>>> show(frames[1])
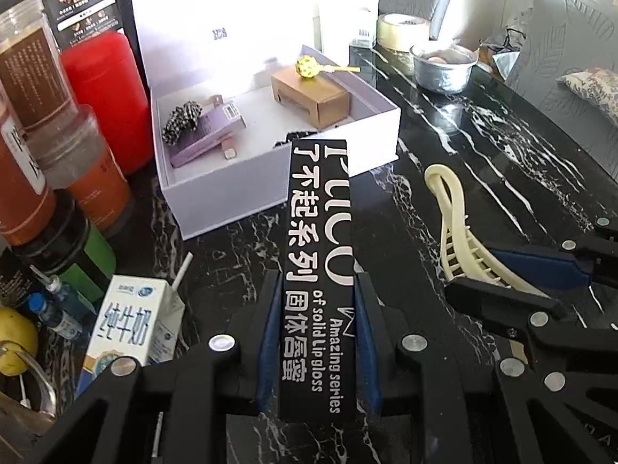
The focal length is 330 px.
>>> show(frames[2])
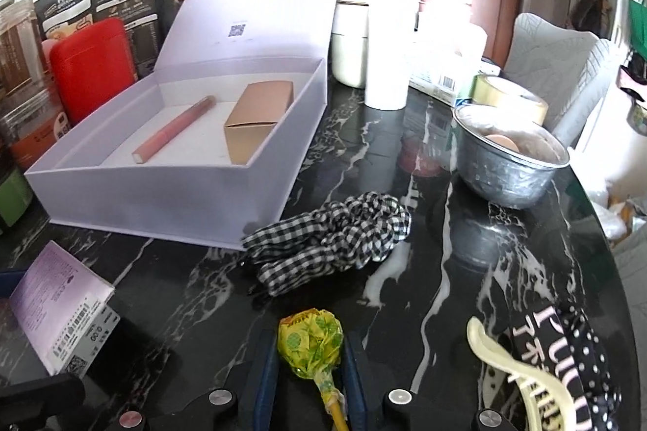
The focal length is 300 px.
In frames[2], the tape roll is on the right.
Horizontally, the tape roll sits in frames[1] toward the right.
